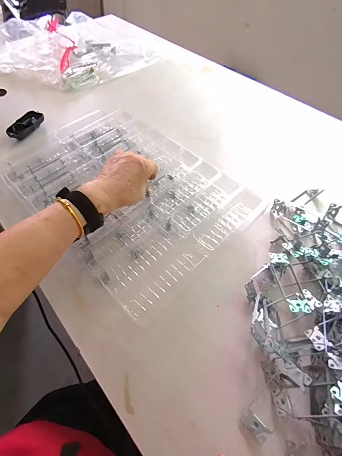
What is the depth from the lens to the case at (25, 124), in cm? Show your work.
Opposite edges: (10, 138), (40, 112)
Real size parallel to the image plane ~ 10.9 cm
Size in the image = sqrt((40 - 10)**2 + (138 - 112)**2) = 40 px
Focal length ~ 250 px
Distance = focal length * real size / size in the image = 250 * 10.9 / 40 = 68.1 cm
